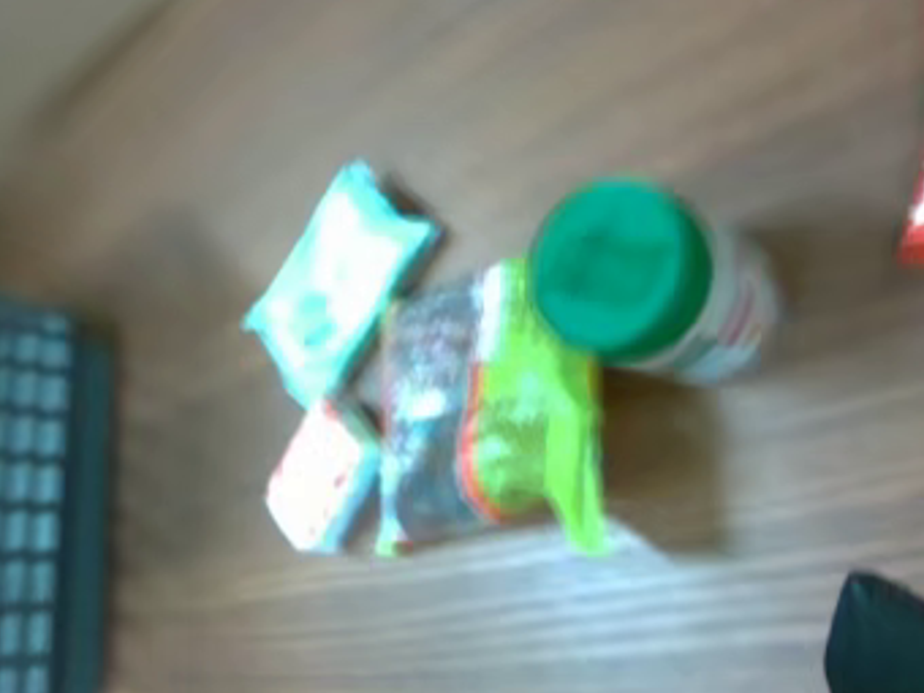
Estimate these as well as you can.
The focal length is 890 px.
Measured side to side, is the green-lidded jar @ (659, 294) larger than 3.7 centimetres?
[A] Yes
[B] No
[A]
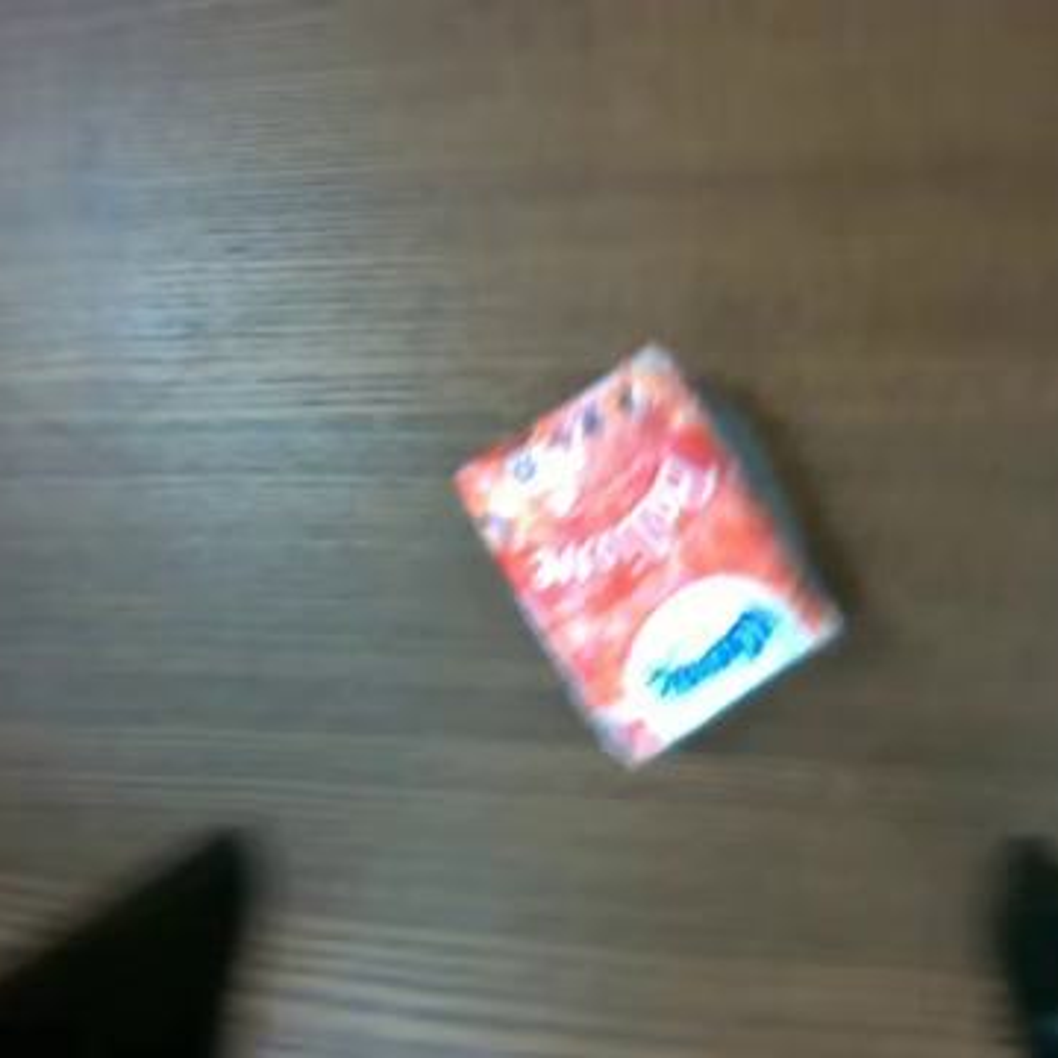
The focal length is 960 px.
Measured side to side, is the red packet @ (668, 592) larger than 2 centimetres?
[A] Yes
[B] No
[A]
